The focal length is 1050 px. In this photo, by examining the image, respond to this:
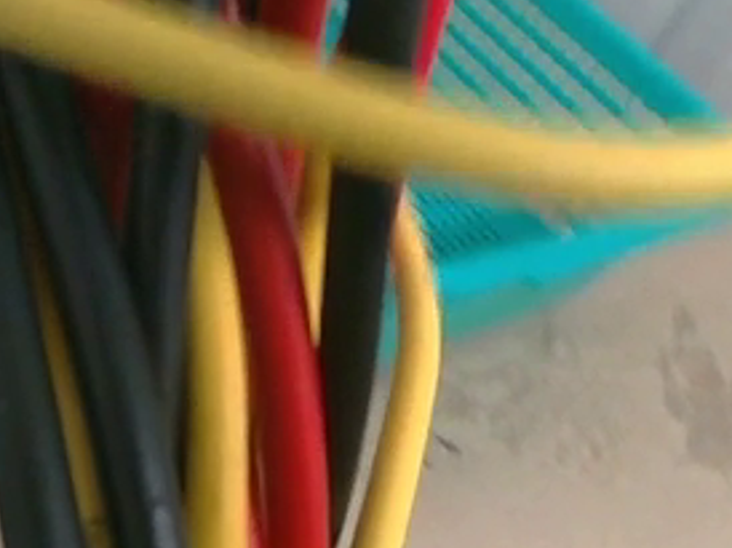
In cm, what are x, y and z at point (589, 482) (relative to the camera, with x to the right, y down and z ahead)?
(9.4, 9.0, 45.9)

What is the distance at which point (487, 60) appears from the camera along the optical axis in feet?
1.90

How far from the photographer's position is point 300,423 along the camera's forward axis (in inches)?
2.52

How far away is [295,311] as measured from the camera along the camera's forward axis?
63 millimetres

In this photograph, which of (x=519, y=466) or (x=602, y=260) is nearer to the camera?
(x=602, y=260)

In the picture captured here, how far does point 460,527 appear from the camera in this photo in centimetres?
40.8

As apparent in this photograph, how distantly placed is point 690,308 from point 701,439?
0.331 feet

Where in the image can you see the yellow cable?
[188,60]

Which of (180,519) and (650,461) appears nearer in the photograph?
(180,519)

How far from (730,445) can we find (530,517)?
14.2cm

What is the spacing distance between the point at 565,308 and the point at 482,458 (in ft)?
0.42

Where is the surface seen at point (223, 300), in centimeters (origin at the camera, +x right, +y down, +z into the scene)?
(-0.8, 0.2, 5.9)

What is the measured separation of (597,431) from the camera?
1.591 ft

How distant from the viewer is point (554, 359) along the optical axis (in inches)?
20.04

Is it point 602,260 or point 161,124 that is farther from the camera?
point 602,260

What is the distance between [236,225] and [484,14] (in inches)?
21.29

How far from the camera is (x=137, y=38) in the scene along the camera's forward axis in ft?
0.16

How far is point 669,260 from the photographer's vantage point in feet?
2.04
